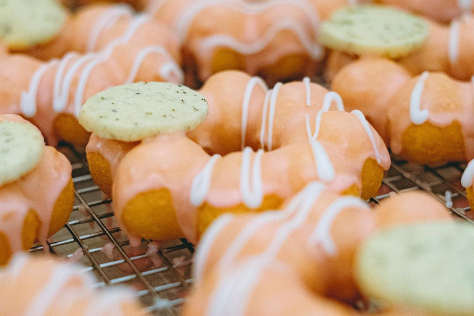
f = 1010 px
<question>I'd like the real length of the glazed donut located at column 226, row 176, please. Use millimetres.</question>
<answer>80</answer>
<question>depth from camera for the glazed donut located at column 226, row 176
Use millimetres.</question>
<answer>279</answer>
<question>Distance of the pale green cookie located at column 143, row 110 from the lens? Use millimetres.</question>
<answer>293</answer>
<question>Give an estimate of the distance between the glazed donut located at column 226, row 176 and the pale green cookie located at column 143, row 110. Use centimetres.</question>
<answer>3.4</answer>
